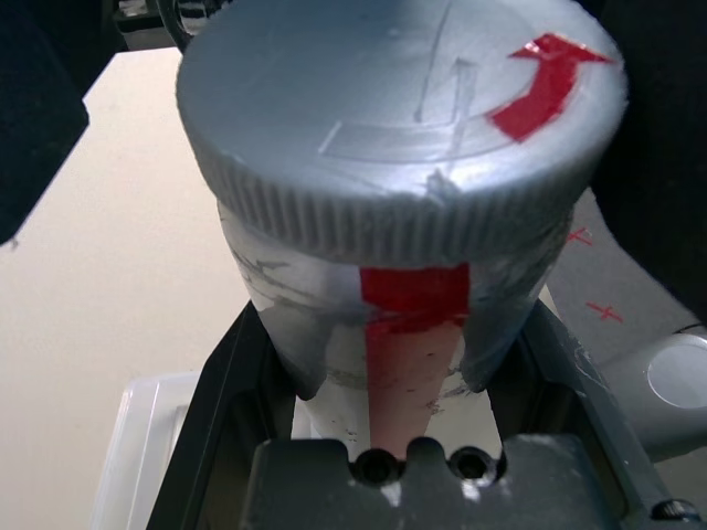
So how far is pixel [272, 465] from the bottle at pixel [410, 330] in cm?
2.7

What's the distance to the bottle at pixel [410, 330] from the camera position in cm?
6.2

Need depth of pixel [514, 351] from the camera. [cm]
8.8

which is nearer, pixel [400, 364] or pixel [605, 93]
pixel [605, 93]

How far into the scene is pixel [273, 305], counting from the camera in cm?
6.9

How far does pixel [453, 464] lie from the point of view of this shot in cm?
6.2

Pixel [208, 378] is how far from the camera in cm?
8.3

